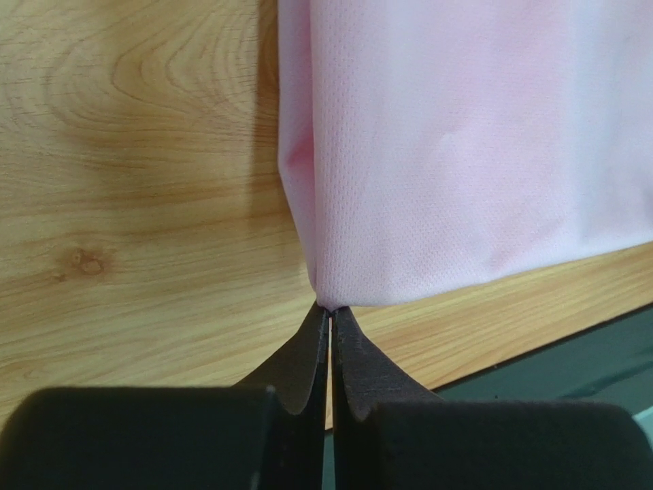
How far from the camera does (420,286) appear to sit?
150 millimetres

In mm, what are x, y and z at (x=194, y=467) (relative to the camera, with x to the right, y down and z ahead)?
(-9, 15, 30)

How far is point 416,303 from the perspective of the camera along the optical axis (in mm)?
197

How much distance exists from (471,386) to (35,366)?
0.673 feet

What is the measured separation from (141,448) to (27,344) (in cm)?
13.4

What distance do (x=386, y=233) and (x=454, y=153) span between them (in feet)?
0.133

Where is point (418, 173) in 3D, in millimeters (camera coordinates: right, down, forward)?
(31, -24, 148)

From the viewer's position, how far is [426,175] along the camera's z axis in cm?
15.0

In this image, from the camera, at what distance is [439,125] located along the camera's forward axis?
0.149 m

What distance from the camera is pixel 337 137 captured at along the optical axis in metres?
0.128

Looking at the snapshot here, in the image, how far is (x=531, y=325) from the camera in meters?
0.241

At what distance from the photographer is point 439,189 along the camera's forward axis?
0.502 ft

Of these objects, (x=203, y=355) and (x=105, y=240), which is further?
(x=203, y=355)

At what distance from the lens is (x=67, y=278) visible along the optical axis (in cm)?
13.2

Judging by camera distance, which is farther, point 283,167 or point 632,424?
point 283,167

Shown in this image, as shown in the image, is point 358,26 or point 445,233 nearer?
point 358,26
